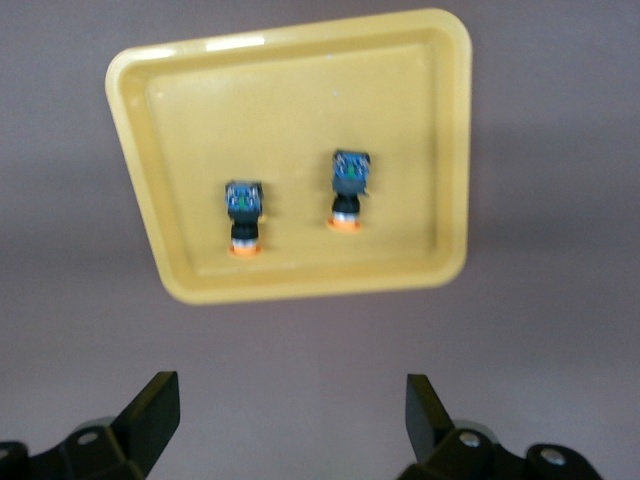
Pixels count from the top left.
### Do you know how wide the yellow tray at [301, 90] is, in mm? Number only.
334

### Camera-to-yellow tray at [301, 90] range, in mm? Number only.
376

